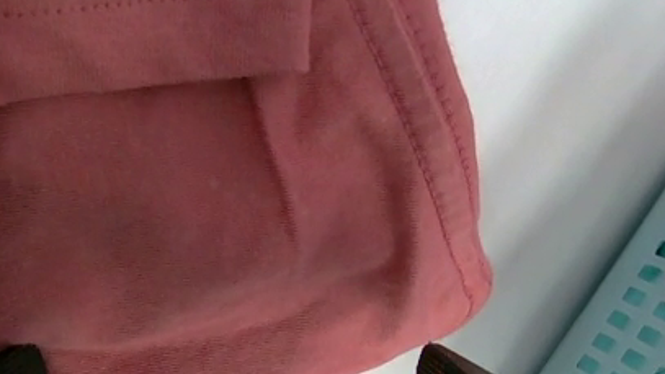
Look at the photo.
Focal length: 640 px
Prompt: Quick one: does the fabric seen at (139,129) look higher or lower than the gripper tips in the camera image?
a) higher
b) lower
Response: a

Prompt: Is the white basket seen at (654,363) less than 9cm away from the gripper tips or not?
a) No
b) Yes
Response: a

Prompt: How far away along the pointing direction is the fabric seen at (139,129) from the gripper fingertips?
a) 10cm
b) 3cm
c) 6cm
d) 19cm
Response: b

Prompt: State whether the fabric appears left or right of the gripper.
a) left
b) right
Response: a

